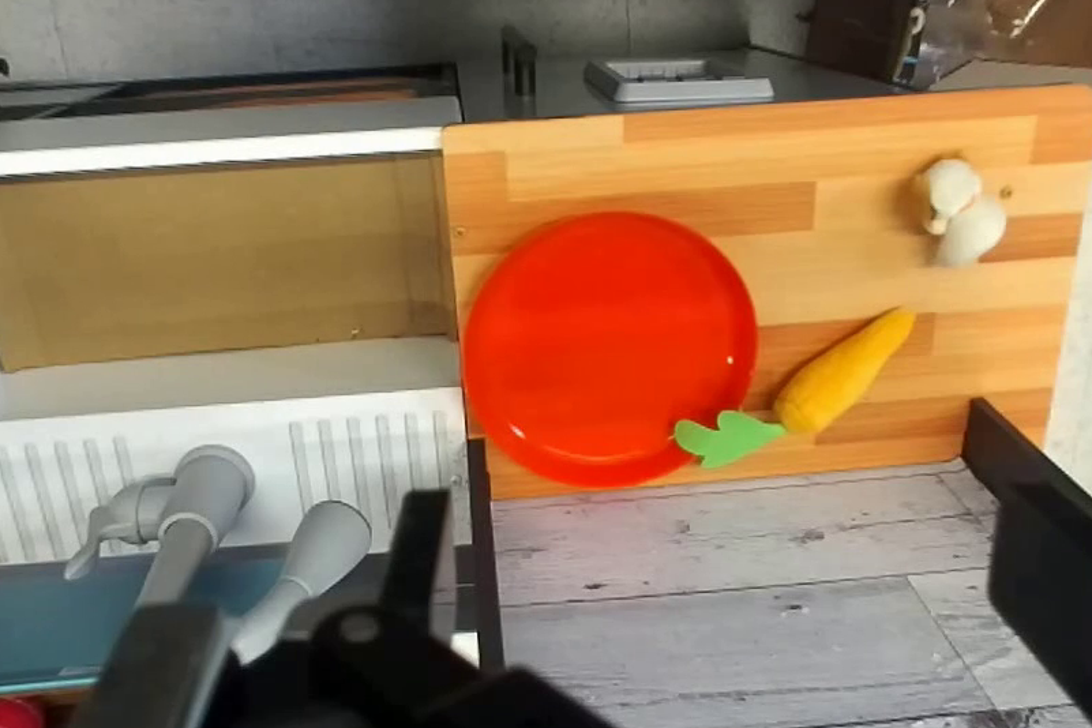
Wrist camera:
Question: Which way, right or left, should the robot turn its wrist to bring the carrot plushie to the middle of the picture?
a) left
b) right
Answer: b) right

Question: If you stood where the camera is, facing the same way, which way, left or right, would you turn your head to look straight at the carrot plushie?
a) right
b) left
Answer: a) right

